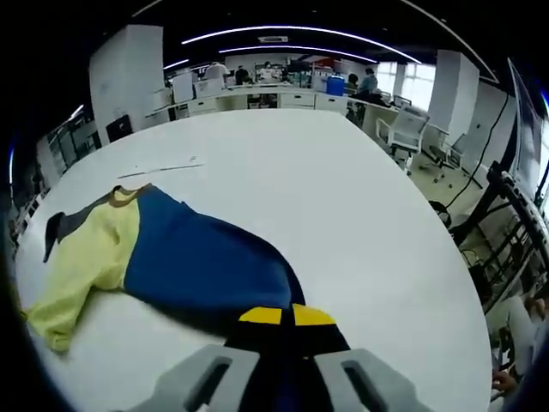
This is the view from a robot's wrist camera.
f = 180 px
depth check: point [295, 161] beyond point [374, 333]? True or false?
True.
Which is at less depth: point [153, 311] or point [163, 190]?
Point [153, 311].
In terms of depth, which comes first from the camera: point [308, 72] or point [174, 257]?
Point [174, 257].
Looking at this photo, what's the depth of the blue sleeve at [202, 257]? Answer in cm.
Approx. 18.0 centimetres.
Compute the depth of point [377, 172] in camera coordinates. Answer in cm.
Approx. 33.6 centimetres.
